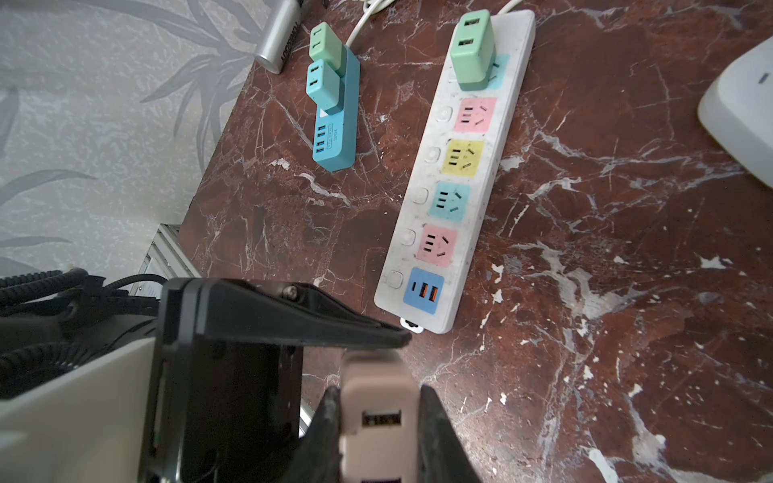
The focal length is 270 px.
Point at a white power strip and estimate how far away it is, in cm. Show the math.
Position in the image: (436, 234)
Edge pixels: (418, 152), (495, 175)
Apparent span = √((495 − 418)² + (175 − 152)²) = 80 px
True span ≈ 8.1 cm
Distance from the camera = focal length × true span / apparent span = 270 × 8.1 / 80 = 27.3 cm
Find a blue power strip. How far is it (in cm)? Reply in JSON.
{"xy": [334, 143], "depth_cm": 35.5}
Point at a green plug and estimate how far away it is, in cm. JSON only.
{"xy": [473, 51], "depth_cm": 23.2}
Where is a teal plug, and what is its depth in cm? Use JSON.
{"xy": [323, 81], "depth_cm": 32.4}
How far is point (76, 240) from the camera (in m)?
0.53
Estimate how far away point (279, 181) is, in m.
0.45
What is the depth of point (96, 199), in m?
0.53
